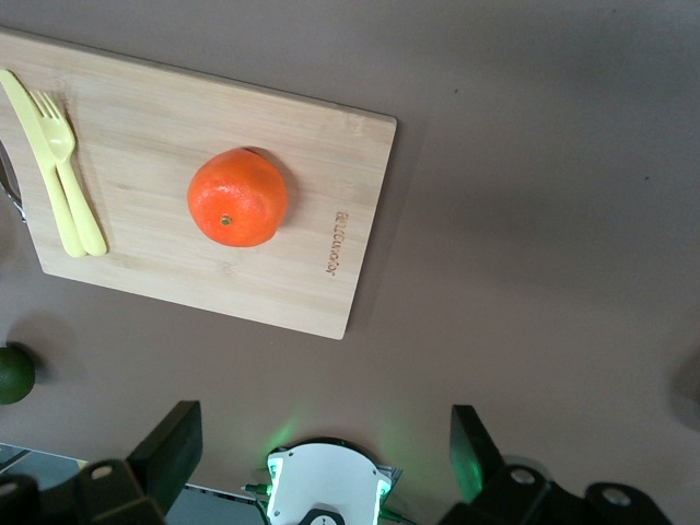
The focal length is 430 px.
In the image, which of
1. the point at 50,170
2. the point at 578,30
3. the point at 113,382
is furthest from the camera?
the point at 113,382

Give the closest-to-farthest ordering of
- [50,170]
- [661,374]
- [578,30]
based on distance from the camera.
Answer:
[578,30] → [50,170] → [661,374]

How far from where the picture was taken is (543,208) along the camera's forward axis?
0.36 meters

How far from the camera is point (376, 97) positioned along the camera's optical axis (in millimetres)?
318

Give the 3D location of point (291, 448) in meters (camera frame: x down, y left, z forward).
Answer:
(0.264, 0.090, 0.612)

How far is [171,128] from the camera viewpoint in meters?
0.34

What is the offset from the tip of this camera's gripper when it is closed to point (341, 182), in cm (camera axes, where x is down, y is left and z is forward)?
(-13.2, -0.1, 18.4)

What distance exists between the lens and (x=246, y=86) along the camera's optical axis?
316 mm

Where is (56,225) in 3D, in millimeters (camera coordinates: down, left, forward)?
(-40, 290, 410)

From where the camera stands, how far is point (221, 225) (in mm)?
319

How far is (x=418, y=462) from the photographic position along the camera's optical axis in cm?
61.0

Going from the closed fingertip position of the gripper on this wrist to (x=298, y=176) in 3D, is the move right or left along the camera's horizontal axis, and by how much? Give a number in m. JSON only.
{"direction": "left", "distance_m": 0.035}

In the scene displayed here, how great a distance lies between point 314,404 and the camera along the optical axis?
553 millimetres

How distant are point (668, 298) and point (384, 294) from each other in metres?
0.27

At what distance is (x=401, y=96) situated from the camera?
1.036ft

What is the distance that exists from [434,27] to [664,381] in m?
0.44

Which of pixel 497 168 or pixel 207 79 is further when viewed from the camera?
pixel 497 168

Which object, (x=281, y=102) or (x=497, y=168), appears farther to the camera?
(x=497, y=168)

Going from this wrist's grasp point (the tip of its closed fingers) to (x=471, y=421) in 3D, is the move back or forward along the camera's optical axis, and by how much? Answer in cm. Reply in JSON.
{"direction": "back", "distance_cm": 3.1}

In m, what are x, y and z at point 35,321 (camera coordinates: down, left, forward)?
(0.066, 0.393, 0.519)

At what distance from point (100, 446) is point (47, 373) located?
18.2 cm

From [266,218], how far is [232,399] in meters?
0.34

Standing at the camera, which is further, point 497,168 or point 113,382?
point 113,382

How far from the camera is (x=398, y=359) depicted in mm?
485

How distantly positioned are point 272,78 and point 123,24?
114 millimetres

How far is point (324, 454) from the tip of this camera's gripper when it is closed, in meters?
0.47

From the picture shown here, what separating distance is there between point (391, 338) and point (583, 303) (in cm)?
19.6
